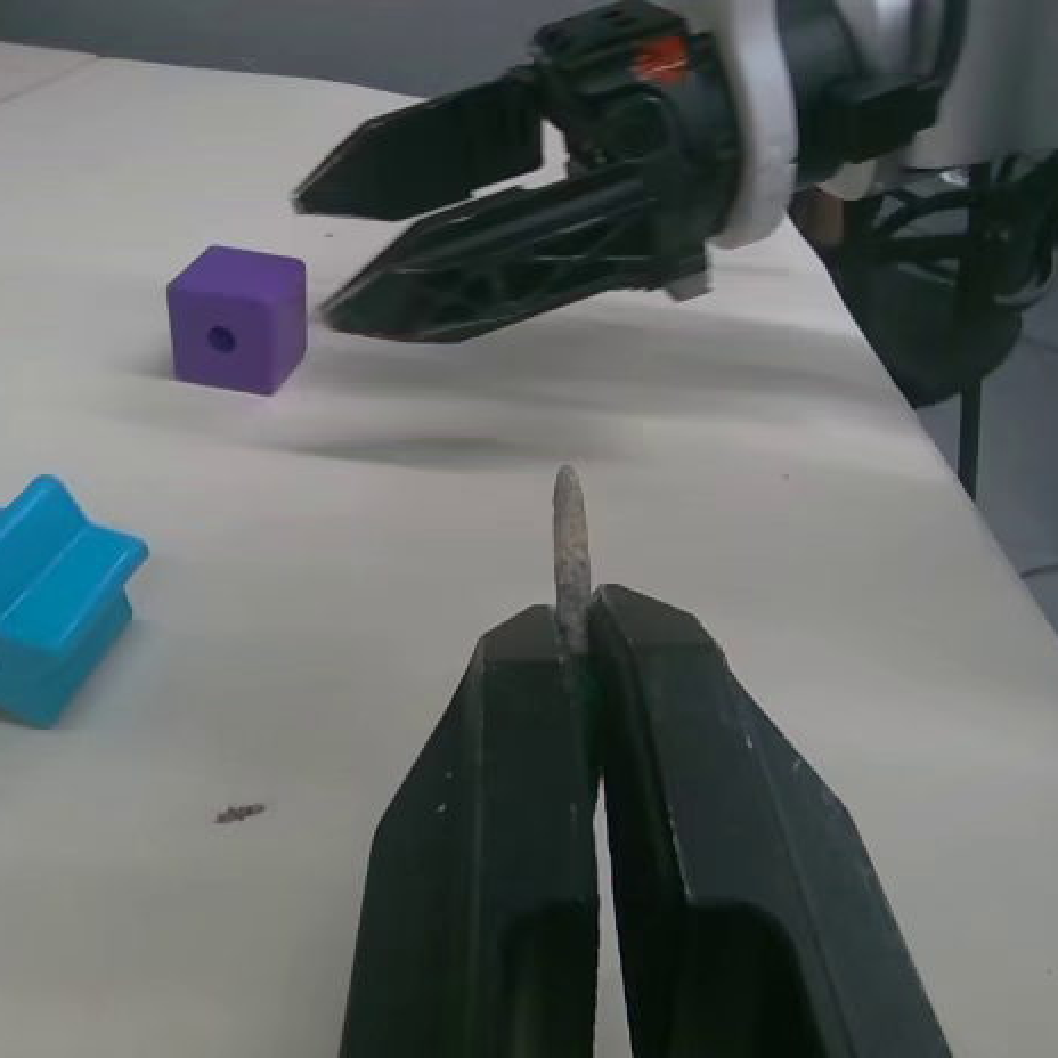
Q1. Between the purple cube and the blue block, which is further from where the shot was taken?
(A) the blue block
(B) the purple cube
A1. (B) the purple cube

Q2. Is the purple cube's width bigger than 1 cm?
(A) No
(B) Yes
A2. (B) Yes

Q3. I'm wondering how far the purple cube near <235, 306> is from the blue block near <12, 609>.
(A) 22.8 cm
(B) 10.6 cm
A3. (B) 10.6 cm

